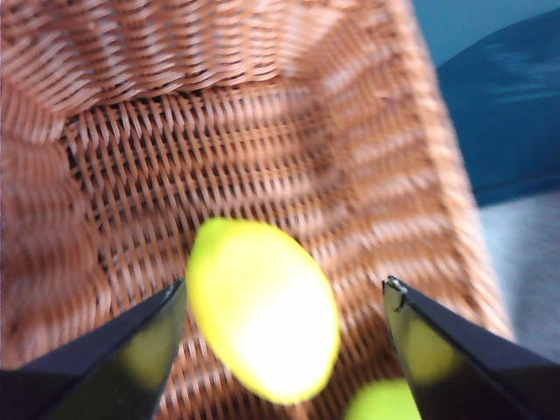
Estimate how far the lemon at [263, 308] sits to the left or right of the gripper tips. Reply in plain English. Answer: Measured left/right from the fingertips, the lemon at [263, 308] sits 0.009 meters to the left.
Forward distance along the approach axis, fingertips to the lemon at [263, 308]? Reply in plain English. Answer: Depth-wise, along the approach, the lemon at [263, 308] lies in front of the fingers by 0.016 meters.
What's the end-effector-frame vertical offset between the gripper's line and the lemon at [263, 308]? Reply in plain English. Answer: The up/down offset of the lemon at [263, 308] from the tool axis, in the gripper's frame, is 0.018 meters down.
